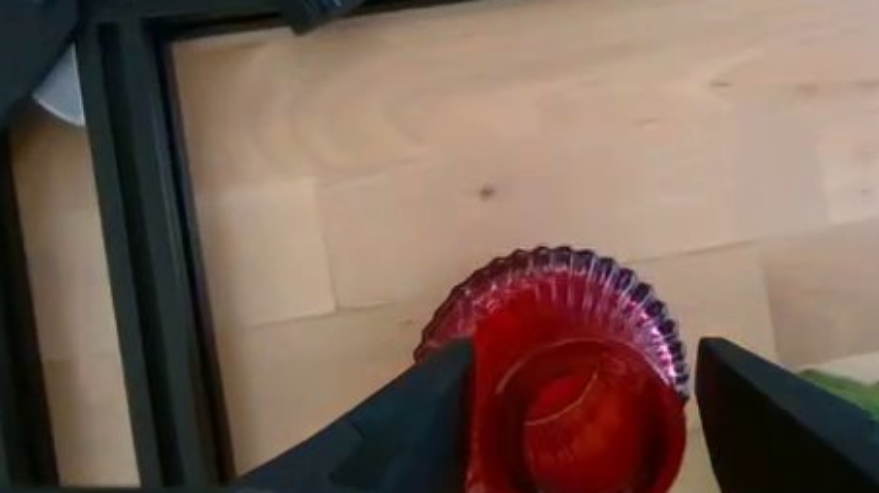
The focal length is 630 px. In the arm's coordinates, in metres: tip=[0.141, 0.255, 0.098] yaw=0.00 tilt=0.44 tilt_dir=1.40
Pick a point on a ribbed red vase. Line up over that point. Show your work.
Ribbed red vase: pixel (579, 400)
Going straight down, the gripper lands at: (581, 361)
Offset right in the picture ≈ -0.001 m
Offset up in the picture ≈ -0.007 m
Picture right, in the arm's axes = (cos(yaw), sin(yaw)) = (cos(0.00), sin(0.00)) = (1.000, 0.000)
Picture up, in the arm's axes = (-sin(yaw), cos(yaw)) = (0.000, 1.000)
Move = offset right · picture right + offset up · picture up = -0.001 · (1.000, 0.000) + (-0.007) · (0.000, 1.000) = (-0.001, -0.007) m
New position = tip + move = (0.141, 0.255) + (-0.001, -0.007) = (0.140, 0.248) m
Distance to move = √((-0.001)² + (-0.007)²) = 0.007 m
Lined up already (within 0.02 m)? 0.007 < 0.02, so yes
